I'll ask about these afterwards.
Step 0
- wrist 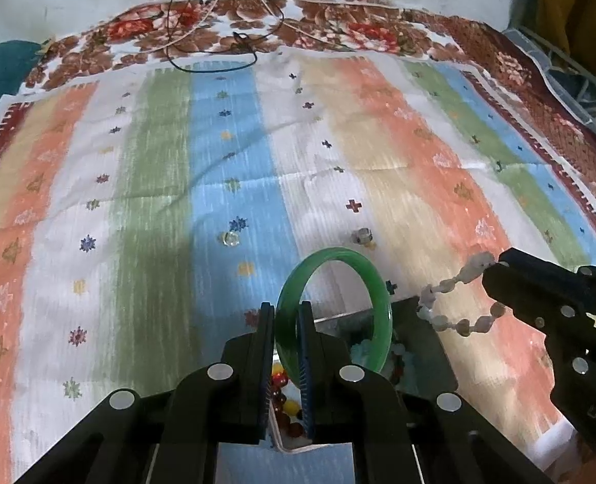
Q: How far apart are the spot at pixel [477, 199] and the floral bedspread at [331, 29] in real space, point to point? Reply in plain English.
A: The direct distance between the spot at pixel [477, 199] and the floral bedspread at [331, 29] works out to 622 millimeters.
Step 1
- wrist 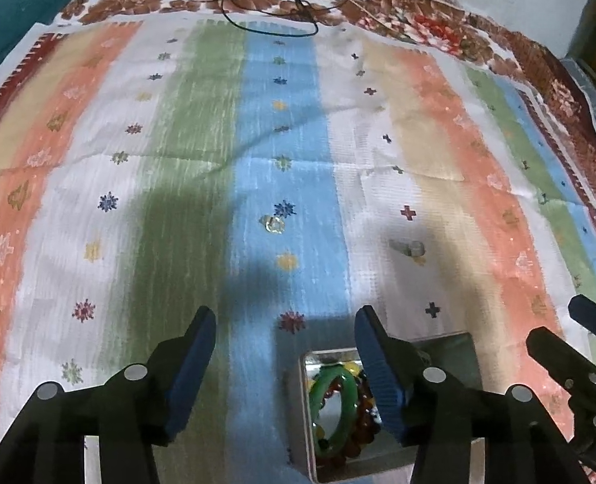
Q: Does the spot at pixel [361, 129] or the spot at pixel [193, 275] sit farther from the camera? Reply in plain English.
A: From the camera's viewpoint, the farther of the spot at pixel [361, 129] and the spot at pixel [193, 275] is the spot at pixel [361, 129].
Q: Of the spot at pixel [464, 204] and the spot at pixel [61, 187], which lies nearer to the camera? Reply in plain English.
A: Out of the spot at pixel [464, 204] and the spot at pixel [61, 187], closest to the camera is the spot at pixel [61, 187].
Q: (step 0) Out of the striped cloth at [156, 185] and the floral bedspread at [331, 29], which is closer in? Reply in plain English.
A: Of the striped cloth at [156, 185] and the floral bedspread at [331, 29], nearest the camera position is the striped cloth.
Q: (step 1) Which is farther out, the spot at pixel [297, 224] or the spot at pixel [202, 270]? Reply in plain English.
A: Comparing the spot at pixel [202, 270] and the spot at pixel [297, 224], the more distant object is the spot at pixel [297, 224].
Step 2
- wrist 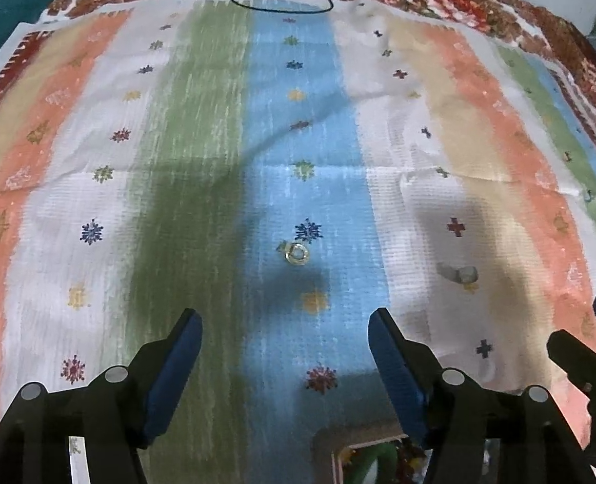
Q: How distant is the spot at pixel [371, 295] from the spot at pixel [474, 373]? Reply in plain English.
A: Between the spot at pixel [474, 373] and the spot at pixel [371, 295], the distance is 116 millimeters.
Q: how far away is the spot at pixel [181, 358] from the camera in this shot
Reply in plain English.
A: The photo places the spot at pixel [181, 358] at a depth of 94 millimeters.
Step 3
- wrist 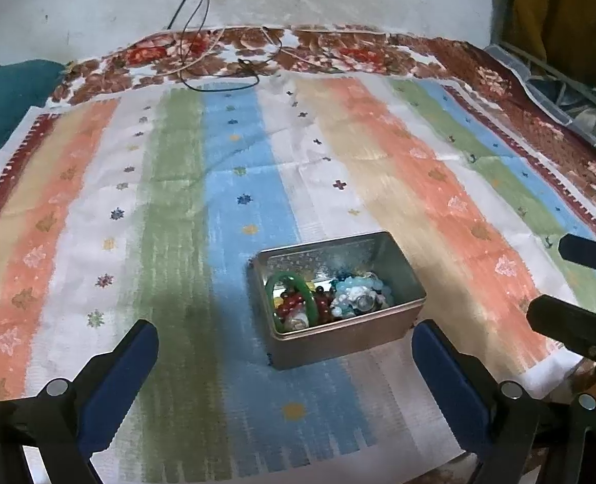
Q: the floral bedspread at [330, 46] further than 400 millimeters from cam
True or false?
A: True.
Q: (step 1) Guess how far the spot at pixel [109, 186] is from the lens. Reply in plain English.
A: The photo places the spot at pixel [109, 186] at a depth of 292 millimeters.
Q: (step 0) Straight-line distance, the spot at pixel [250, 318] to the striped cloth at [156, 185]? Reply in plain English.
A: From the spot at pixel [250, 318] to the striped cloth at [156, 185] it is 220 millimeters.
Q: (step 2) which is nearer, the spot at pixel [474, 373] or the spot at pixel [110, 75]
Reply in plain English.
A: Measured from the camera, the closer of the spot at pixel [474, 373] and the spot at pixel [110, 75] is the spot at pixel [474, 373].
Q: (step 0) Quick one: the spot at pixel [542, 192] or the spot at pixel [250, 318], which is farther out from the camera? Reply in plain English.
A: Measured from the camera, the farther of the spot at pixel [250, 318] and the spot at pixel [542, 192] is the spot at pixel [542, 192].
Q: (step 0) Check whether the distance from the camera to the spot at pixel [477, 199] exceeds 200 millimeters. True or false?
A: True.
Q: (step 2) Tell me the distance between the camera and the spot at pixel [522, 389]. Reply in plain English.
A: The spot at pixel [522, 389] lies at roughly 210 millimeters from the camera.
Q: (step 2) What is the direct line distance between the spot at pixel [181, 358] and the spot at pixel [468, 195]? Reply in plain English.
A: The direct distance between the spot at pixel [181, 358] and the spot at pixel [468, 195] works out to 306 millimeters.
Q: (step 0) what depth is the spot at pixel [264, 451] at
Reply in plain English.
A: From where the picture was taken, the spot at pixel [264, 451] is about 221 millimeters away.
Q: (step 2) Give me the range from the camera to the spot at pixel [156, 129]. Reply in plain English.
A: The estimated depth of the spot at pixel [156, 129] from the camera is 285 millimeters.
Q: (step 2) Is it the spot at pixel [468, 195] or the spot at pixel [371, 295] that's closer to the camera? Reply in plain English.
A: Between the spot at pixel [468, 195] and the spot at pixel [371, 295], the lens is nearest to the spot at pixel [371, 295].
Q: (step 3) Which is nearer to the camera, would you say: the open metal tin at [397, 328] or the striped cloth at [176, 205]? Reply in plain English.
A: Of the striped cloth at [176, 205] and the open metal tin at [397, 328], the one nearer the lens is the open metal tin.
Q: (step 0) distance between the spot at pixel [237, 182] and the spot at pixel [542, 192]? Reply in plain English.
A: The distance separating the spot at pixel [237, 182] and the spot at pixel [542, 192] is roughly 560 millimeters.
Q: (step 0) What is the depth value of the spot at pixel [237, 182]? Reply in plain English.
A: The depth at the spot at pixel [237, 182] is 395 millimeters.
